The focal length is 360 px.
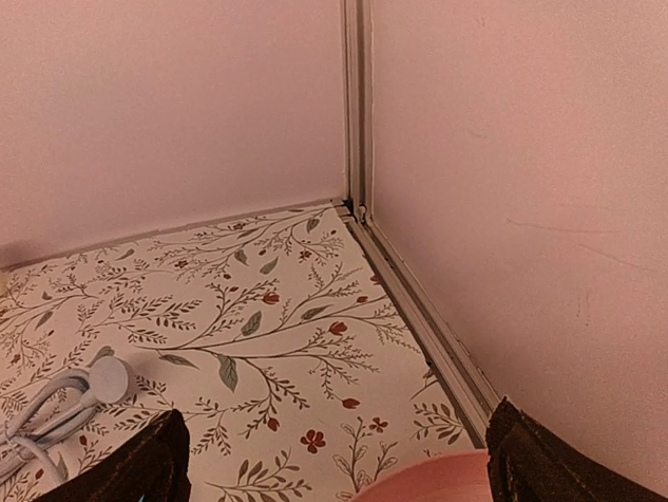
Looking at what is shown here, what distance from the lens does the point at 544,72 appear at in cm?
17.0

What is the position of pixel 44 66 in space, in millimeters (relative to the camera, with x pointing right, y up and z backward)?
(-357, 227, -303)

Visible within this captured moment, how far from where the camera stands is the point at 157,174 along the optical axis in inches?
16.93

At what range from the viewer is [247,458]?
8.17 inches

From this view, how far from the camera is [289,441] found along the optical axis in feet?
0.717

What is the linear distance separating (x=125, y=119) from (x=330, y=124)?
0.892 feet

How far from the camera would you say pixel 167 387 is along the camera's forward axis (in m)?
0.252

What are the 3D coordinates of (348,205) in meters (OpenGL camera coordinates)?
(0.022, 0.067, -0.531)

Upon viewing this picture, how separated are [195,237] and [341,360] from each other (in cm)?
25.8

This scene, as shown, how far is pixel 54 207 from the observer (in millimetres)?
400

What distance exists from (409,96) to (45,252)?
21.48 inches

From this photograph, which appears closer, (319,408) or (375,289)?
(319,408)

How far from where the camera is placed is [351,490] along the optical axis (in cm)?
18.9

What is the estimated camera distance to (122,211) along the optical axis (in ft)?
1.442

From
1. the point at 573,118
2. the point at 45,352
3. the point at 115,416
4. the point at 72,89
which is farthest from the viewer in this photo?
the point at 72,89

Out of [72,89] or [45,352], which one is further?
[72,89]

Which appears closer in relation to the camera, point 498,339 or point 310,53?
point 498,339

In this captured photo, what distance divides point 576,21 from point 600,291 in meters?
0.149

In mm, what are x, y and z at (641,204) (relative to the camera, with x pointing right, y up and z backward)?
(149, 22, -129)

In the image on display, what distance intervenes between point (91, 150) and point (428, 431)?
19.09 inches

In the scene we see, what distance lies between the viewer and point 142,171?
0.421 meters

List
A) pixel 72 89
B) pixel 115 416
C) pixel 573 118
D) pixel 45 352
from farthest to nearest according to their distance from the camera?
1. pixel 72 89
2. pixel 45 352
3. pixel 115 416
4. pixel 573 118

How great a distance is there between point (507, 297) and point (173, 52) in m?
0.435
